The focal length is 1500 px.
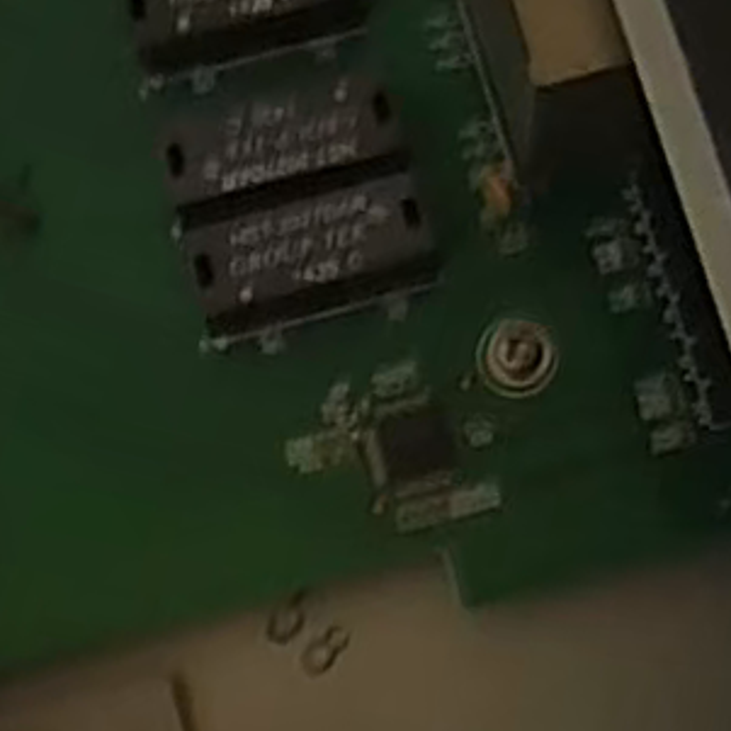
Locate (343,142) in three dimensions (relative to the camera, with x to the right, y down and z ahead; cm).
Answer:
(-0.2, -2.3, 15.8)

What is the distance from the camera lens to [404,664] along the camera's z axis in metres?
0.162

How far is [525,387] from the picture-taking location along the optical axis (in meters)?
0.158

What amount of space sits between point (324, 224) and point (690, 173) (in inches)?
1.67

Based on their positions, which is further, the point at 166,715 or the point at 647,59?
the point at 166,715

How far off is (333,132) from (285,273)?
0.016 m

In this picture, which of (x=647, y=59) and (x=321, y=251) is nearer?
(x=647, y=59)

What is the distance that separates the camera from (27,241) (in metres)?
0.167

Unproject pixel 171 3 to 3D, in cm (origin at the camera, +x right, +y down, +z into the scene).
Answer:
(-2.1, -3.9, 16.3)

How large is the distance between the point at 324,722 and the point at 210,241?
2.07 inches

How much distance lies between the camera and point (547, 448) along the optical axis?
0.157 meters

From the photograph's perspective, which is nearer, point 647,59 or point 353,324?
point 647,59

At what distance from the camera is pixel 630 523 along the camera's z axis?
0.512 feet

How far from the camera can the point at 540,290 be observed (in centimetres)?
16.0

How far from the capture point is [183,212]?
0.524 feet

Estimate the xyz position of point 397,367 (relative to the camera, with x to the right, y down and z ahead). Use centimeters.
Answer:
(0.3, 0.0, 16.0)

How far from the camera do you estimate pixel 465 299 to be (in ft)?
0.528

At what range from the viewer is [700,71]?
0.431ft

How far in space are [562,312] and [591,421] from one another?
1.2 centimetres

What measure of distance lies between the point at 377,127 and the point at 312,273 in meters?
0.017
